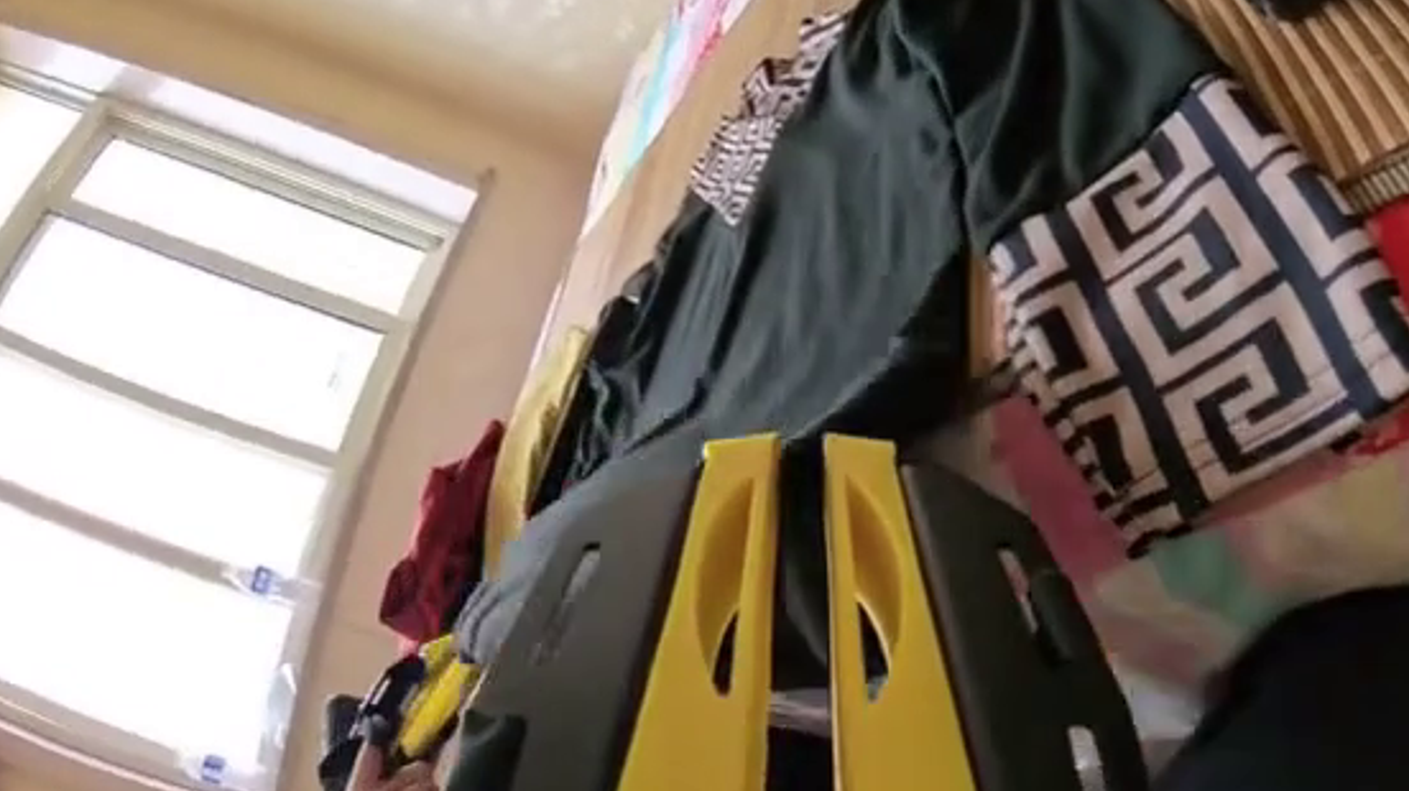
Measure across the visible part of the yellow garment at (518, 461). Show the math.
Physical size ≈ 35.9 cm
Edge pixels: (483, 550), (573, 328)
Apparent size = √((573 - 483)² + (550 - 328)²) = 240 px
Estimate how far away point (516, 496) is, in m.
0.924
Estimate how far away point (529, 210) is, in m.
2.307
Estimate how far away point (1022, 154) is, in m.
0.292
